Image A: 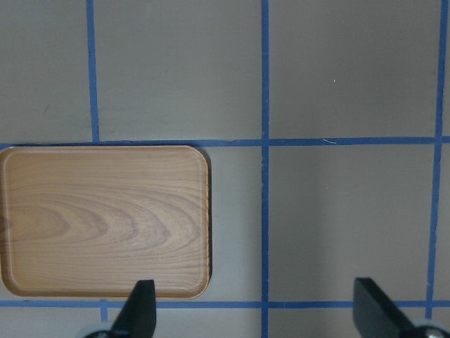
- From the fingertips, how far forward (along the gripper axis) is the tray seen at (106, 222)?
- Something like 315 mm.
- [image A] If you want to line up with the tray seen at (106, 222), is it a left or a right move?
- Left.
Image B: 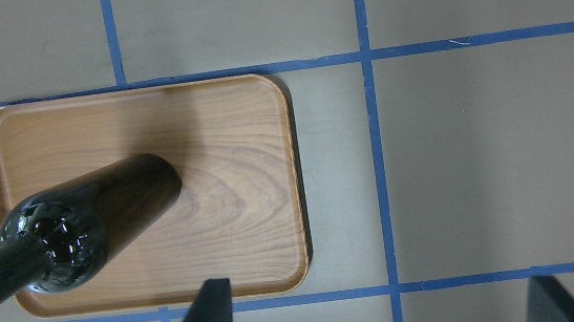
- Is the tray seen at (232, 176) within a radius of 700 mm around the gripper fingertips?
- yep
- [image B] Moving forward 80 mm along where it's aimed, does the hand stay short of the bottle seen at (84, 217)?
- yep
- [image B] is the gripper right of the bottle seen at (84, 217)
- yep
